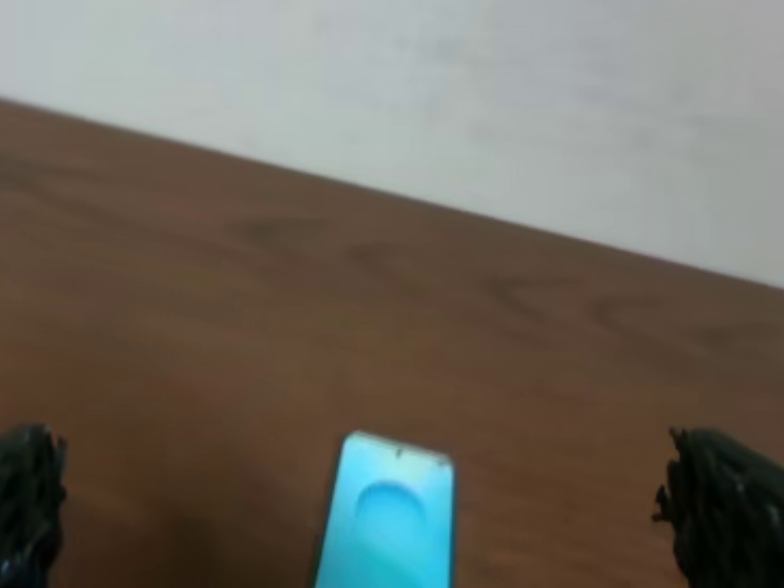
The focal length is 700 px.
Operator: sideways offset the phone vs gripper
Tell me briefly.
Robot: Around 1.1cm to the right.
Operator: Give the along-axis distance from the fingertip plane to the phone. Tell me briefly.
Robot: Approximately 16.4cm.
